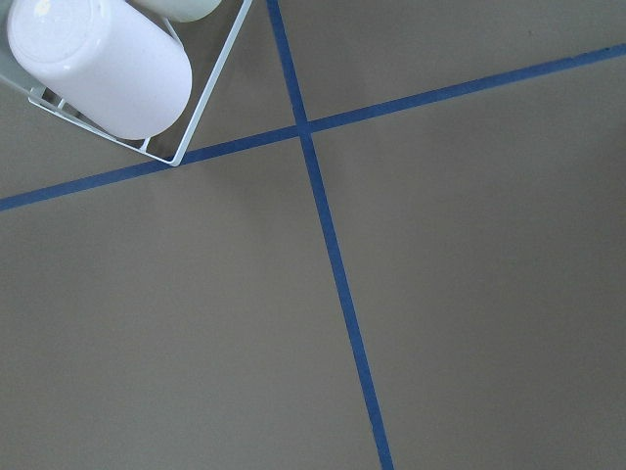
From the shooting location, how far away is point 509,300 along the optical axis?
37.7 cm

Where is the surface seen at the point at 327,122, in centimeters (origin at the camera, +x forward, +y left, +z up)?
(38.2, -1.1, 9.6)

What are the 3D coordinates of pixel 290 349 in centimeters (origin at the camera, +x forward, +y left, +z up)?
(37.9, 2.0, -9.3)

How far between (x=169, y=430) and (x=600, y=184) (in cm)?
41.3

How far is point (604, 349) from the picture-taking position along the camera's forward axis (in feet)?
1.232

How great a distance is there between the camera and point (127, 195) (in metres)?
0.383

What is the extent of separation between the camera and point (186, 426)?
0.378 m

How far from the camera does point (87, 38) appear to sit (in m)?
0.221

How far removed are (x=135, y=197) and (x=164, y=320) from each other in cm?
10.6

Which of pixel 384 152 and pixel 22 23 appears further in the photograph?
pixel 384 152

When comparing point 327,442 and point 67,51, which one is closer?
point 67,51

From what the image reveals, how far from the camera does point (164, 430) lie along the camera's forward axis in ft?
1.242

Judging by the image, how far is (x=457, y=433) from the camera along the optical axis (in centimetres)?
37.6

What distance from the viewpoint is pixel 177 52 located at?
11.12 inches

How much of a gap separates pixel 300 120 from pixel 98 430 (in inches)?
12.18

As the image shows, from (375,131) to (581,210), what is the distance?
0.184 metres

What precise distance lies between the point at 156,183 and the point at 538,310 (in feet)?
1.103

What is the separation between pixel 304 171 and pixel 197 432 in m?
0.235

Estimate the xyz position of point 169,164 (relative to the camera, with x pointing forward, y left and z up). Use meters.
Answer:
(0.381, 0.120, 0.062)

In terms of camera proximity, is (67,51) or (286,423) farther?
(286,423)

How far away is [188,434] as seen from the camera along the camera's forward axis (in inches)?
14.89
